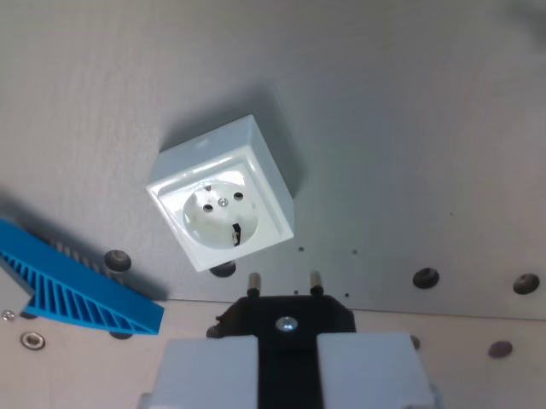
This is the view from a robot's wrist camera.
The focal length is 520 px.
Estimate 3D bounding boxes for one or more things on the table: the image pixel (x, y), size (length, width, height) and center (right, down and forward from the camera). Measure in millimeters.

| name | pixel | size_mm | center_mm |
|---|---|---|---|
| white power socket | [221, 192] | [61, 60, 52] | [-26, -9, 293] |

